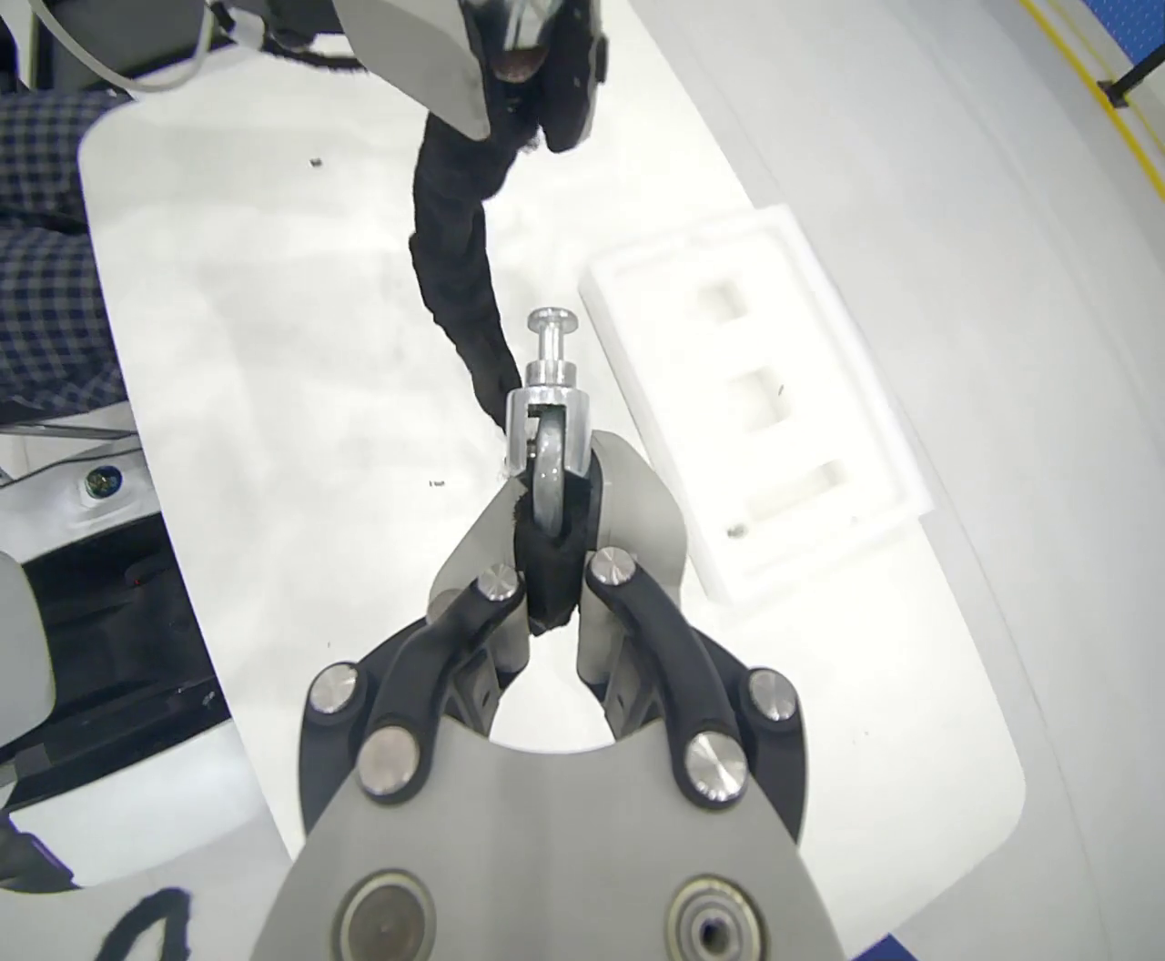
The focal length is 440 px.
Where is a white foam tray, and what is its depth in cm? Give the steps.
Position in the image: (734, 348)
Edges: (686, 231), (825, 564)
Size in pixels = sqrt((825 - 686)^2 + (564 - 231)^2) = 361 px
Physical size: about 31.6 cm
Distance = focal length * physical size / size in pixels = 440 * 31.6 / 361 = 38.5 cm
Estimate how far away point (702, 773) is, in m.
0.055
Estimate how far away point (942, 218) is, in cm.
123.4
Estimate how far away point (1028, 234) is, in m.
1.269
